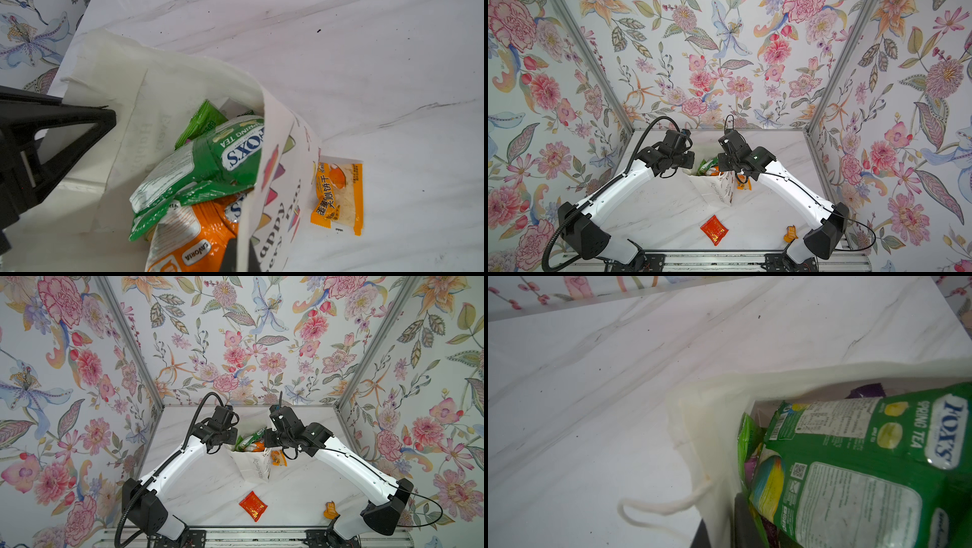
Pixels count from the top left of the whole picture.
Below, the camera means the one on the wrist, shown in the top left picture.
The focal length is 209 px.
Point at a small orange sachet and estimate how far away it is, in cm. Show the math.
Position in the image: (339, 196)
Endpoints: (316, 192), (363, 198)
Size in the image = √((363 - 316)² + (198 - 192)²) = 47 px
Physical size ≈ 6.8 cm
Depth = focal length · physical size / size in the image = 209 · 6.8 / 47 = 30.2 cm
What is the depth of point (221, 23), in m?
0.464
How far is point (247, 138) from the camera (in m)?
0.144
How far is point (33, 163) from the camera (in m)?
0.139
